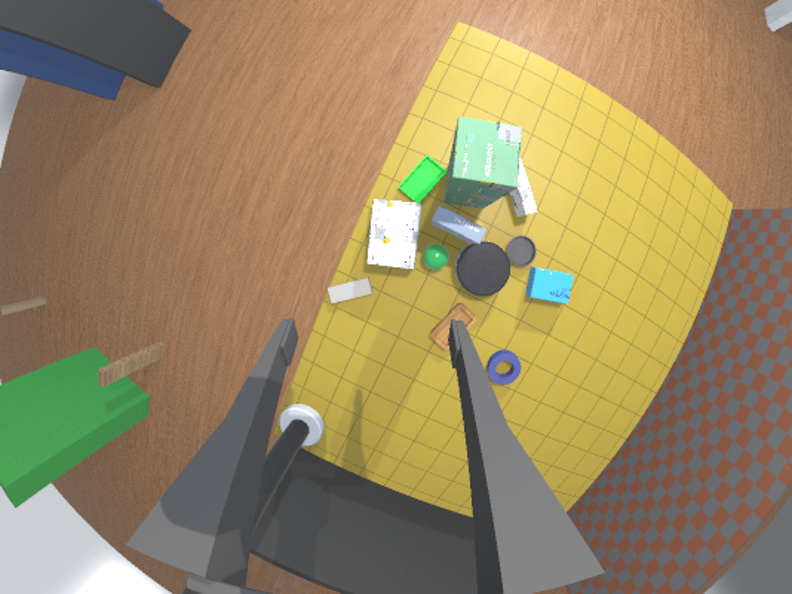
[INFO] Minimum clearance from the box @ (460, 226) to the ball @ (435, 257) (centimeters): 2.3
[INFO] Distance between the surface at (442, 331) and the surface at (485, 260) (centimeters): 13.8
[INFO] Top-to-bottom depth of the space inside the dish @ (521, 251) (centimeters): 0.8
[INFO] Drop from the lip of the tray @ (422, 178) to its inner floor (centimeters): 0.8
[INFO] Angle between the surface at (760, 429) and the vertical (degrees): 0
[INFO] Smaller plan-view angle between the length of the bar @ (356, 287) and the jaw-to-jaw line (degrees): 15
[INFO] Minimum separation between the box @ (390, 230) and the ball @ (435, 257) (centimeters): 1.1
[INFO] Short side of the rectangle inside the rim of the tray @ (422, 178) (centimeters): 3.6
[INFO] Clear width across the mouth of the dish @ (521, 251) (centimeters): 4.6
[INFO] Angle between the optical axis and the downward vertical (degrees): 12
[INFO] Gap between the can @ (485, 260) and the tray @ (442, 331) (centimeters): 2.4
